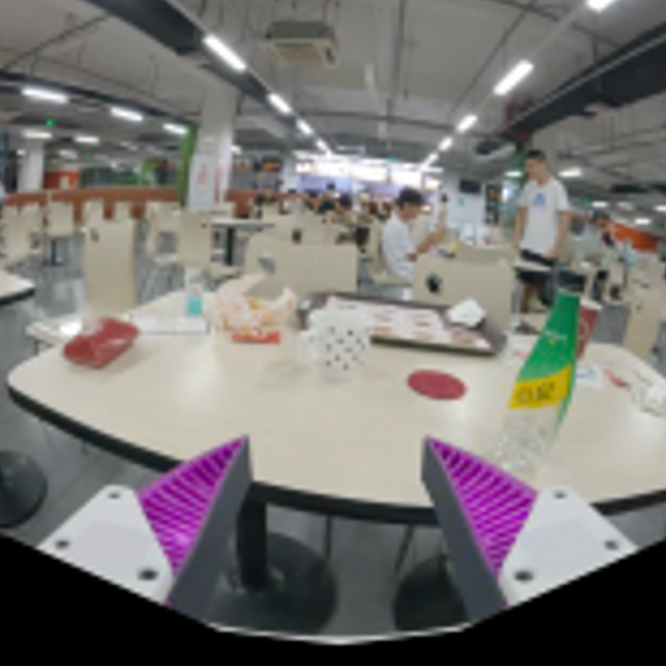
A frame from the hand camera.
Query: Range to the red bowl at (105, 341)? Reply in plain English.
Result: The estimated depth of the red bowl at (105, 341) from the camera is 461 millimeters.
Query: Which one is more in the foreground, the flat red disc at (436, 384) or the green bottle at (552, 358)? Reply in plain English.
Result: For the flat red disc at (436, 384) versus the green bottle at (552, 358), closer to the camera is the green bottle.
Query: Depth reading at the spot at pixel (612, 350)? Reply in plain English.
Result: The distance from the camera to the spot at pixel (612, 350) comes out to 771 millimeters.
